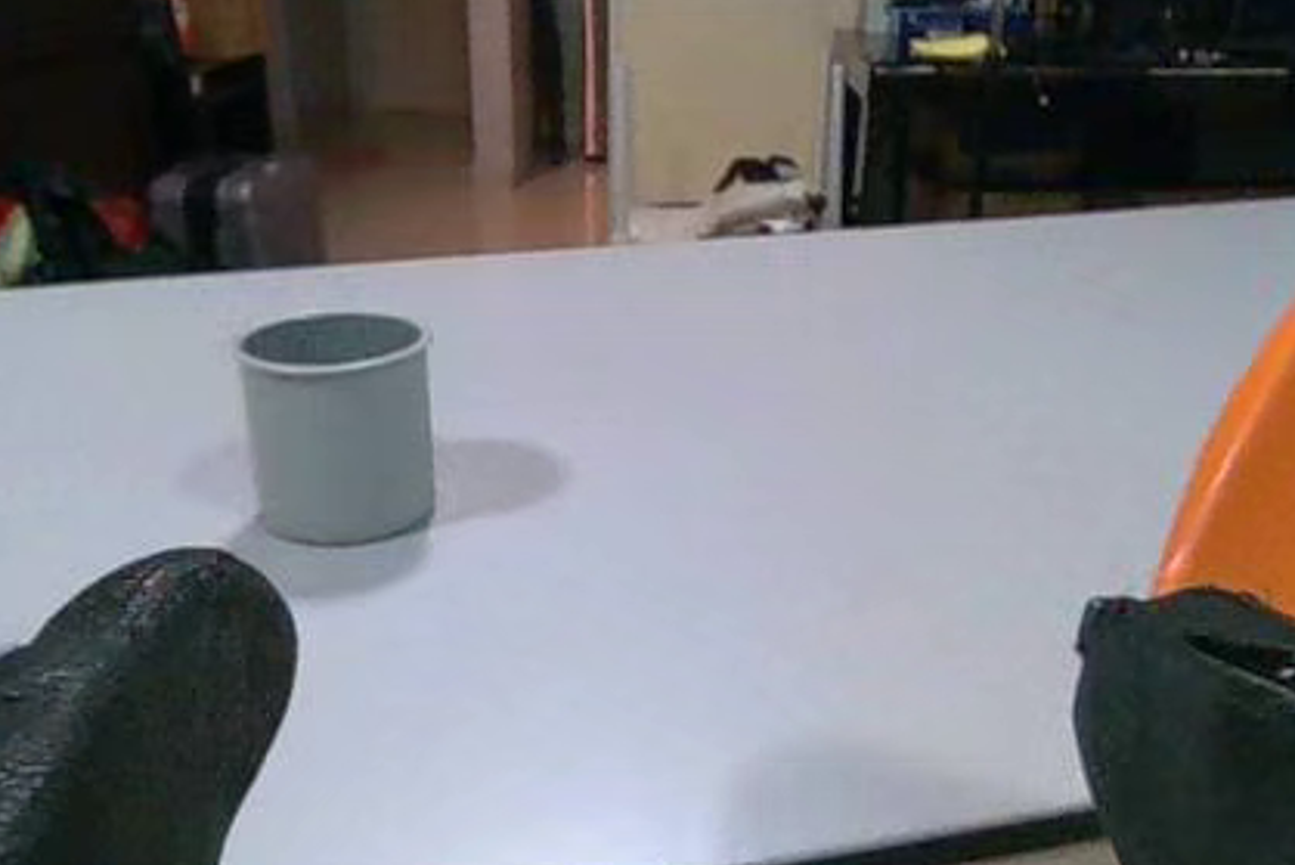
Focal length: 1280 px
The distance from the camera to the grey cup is 46.4cm.
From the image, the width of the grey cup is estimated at 6.8cm.
